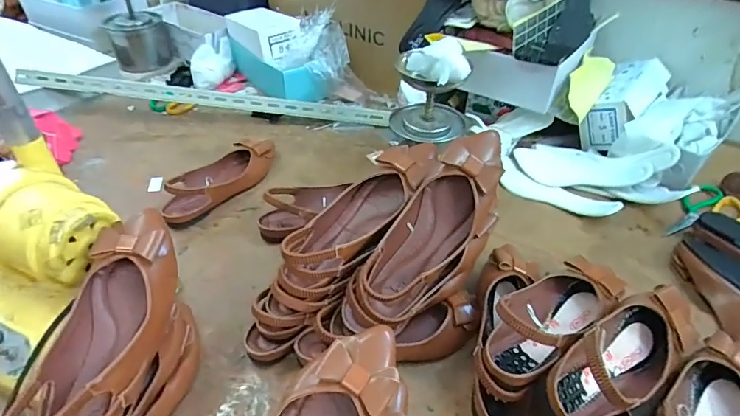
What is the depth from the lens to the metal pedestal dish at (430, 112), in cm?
77.7
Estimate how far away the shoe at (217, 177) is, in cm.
81.2
